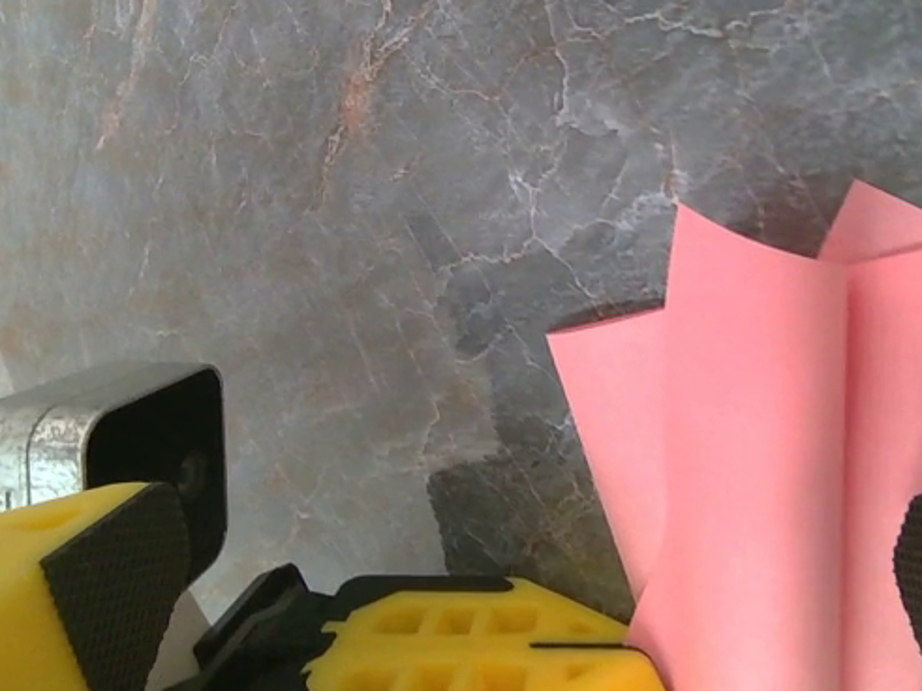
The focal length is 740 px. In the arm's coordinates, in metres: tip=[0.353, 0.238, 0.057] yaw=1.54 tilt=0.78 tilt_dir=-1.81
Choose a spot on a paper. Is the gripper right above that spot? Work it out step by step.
Paper: at (733, 536)
Spot straight below the gripper: (681, 423)
Error right in the picture ≈ 0.011 m
Error up in the picture ≈ -0.014 m
Picture right, in the arm's axes = (cos(yaw), sin(yaw)) = (cos(1.54), sin(1.54)) = (0.031, 1.000)
Picture up, in the arm's axes = (-sin(yaw), cos(yaw)) = (-1.000, 0.031)
Move = error right × picture right + error up × picture up = 0.011 × (0.031, 1.000) + (-0.014) × (-1.000, 0.031) = (0.014, 0.011) m
Goal = tip + move = (0.353, 0.238) + (0.014, 0.011) = (0.367, 0.249) m
Distance to move = √(0.014² + 0.011²) = 0.018 m
Lined up (within 0.02 m)? 0.018 < 0.02, so yes
